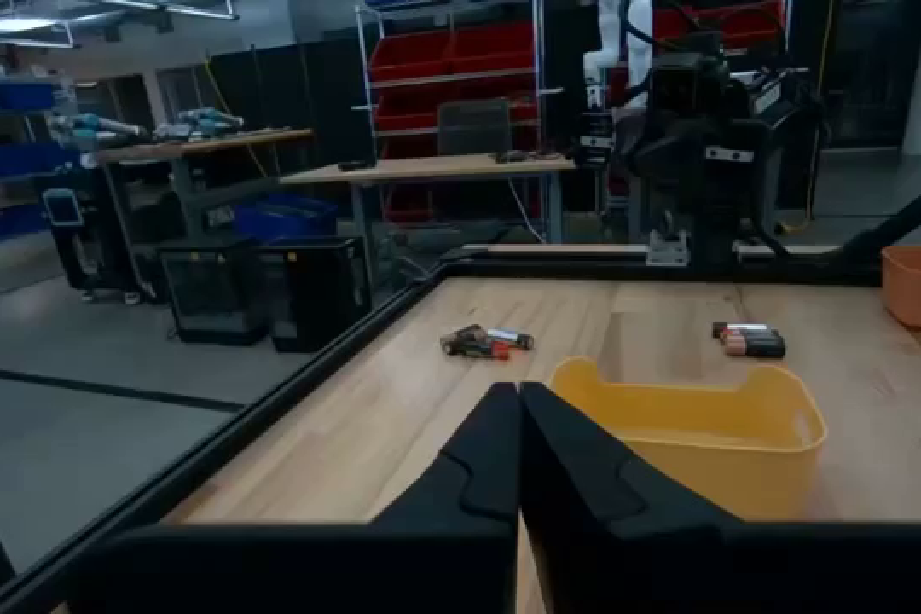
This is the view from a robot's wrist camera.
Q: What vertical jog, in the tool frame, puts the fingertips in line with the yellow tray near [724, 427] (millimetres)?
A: down 146 millimetres
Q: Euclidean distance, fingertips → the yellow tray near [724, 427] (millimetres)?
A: 319 millimetres
